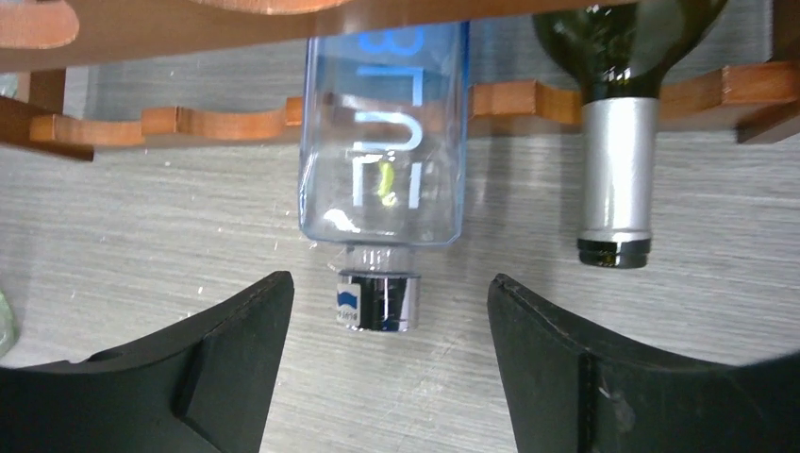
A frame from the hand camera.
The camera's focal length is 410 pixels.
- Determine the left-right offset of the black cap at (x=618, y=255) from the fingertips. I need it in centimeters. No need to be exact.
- right by 9 centimeters
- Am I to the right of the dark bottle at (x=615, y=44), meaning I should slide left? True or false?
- false
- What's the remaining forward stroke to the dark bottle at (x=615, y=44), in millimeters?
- about 69 millimeters
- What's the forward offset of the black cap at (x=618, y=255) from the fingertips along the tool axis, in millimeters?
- about 15 millimeters
